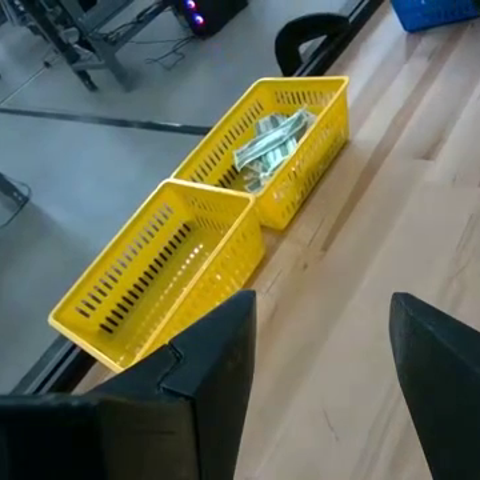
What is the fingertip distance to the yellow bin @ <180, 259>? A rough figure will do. 0.30m in a straight line.
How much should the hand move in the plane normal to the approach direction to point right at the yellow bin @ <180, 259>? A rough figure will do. Shift 0.11m to the left and 0.09m down.
